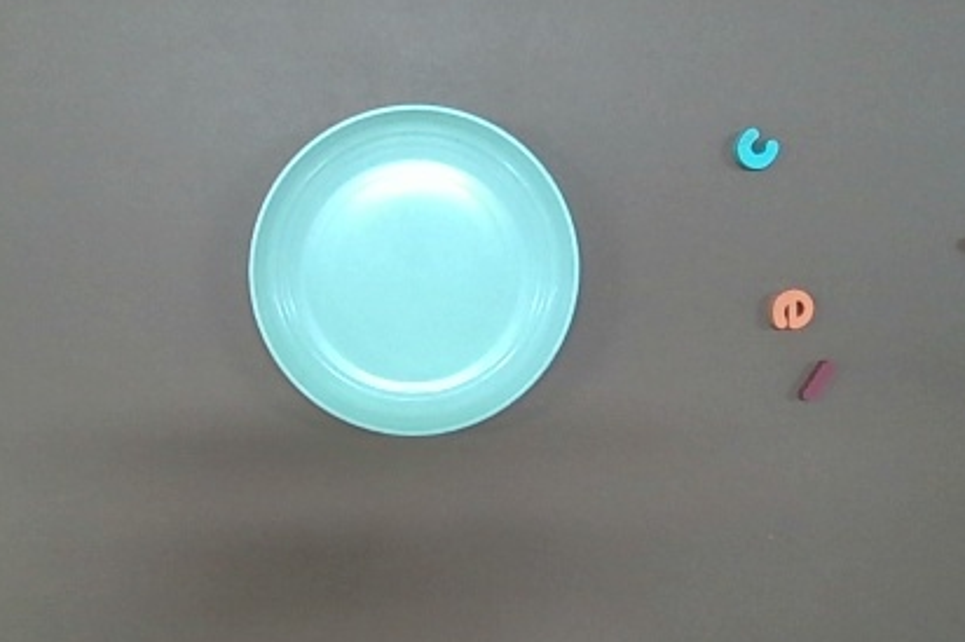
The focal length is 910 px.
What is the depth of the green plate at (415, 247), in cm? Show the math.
Actual span ≈ 19.5 cm
Edges: (413, 106), (413, 434)
Span in the image = 434 - 106 = 328 px
Depth = focal length * actual span / span in the image = 910 * 19.5 / 328 = 54.1 cm
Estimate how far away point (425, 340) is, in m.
0.56
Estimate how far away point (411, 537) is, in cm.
59.0
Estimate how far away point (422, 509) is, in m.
0.59
